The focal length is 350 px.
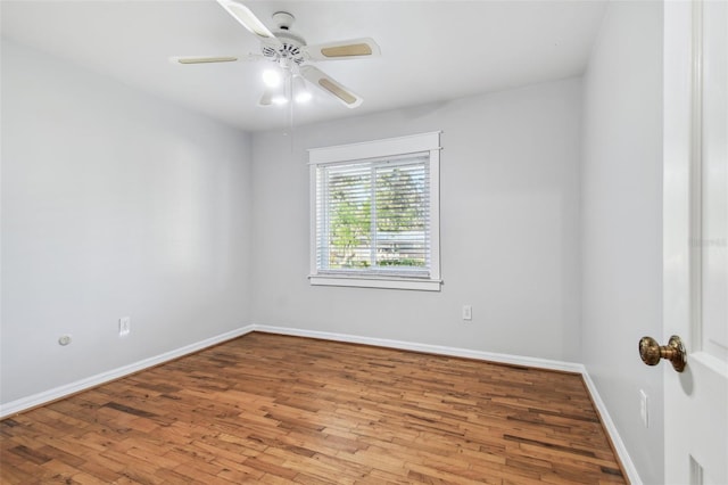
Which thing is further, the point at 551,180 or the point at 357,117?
the point at 357,117

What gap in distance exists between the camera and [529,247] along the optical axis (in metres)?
3.06

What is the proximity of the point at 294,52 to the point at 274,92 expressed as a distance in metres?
0.46

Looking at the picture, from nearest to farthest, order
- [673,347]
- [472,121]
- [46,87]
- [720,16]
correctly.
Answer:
[720,16] < [673,347] < [46,87] < [472,121]

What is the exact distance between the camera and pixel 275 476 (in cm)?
167

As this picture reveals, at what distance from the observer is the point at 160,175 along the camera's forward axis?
3.29 meters

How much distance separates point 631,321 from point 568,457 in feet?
2.54

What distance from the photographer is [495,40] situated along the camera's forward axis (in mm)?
2350

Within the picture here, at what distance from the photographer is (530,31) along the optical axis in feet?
7.40

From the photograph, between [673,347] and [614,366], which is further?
[614,366]

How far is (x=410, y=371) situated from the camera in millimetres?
2994

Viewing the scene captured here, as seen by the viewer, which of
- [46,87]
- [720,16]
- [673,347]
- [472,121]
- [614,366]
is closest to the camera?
[720,16]

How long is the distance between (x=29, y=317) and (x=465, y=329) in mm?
3356

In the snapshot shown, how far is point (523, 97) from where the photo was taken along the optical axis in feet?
10.1

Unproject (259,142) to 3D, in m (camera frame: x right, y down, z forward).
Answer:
(-1.28, -1.22, 4.34)

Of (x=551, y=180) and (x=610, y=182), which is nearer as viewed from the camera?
(x=610, y=182)

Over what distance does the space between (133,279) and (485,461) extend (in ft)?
9.83

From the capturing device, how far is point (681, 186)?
616 mm

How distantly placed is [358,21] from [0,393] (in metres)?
3.23

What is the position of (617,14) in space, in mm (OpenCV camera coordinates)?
(1304, -1175, 1822)

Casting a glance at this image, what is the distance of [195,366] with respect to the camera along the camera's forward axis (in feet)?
10.5

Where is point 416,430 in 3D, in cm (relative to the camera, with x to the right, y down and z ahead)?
(31, 109, 204)

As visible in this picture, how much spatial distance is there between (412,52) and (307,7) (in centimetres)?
83
